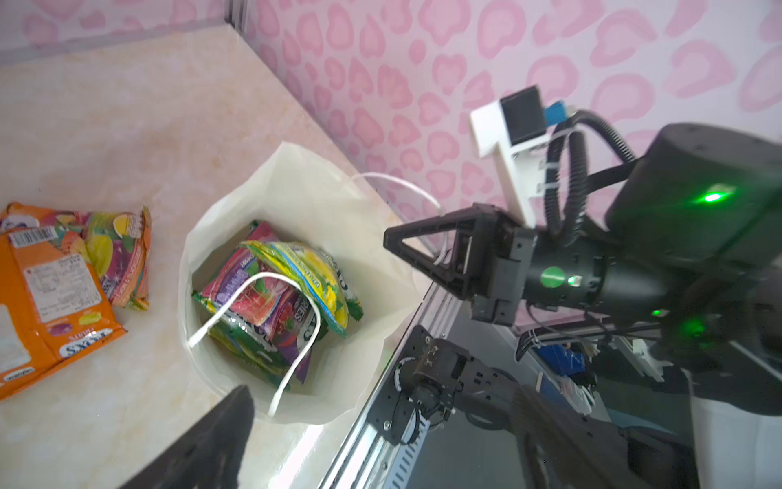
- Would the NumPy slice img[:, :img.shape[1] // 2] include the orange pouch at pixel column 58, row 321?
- yes
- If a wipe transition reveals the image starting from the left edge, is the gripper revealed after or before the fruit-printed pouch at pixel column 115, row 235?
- after
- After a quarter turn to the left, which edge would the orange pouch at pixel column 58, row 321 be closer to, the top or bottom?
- bottom
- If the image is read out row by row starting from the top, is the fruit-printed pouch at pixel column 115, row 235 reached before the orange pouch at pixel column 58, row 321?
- yes
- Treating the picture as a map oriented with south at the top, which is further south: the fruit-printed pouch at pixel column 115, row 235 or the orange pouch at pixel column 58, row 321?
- the fruit-printed pouch
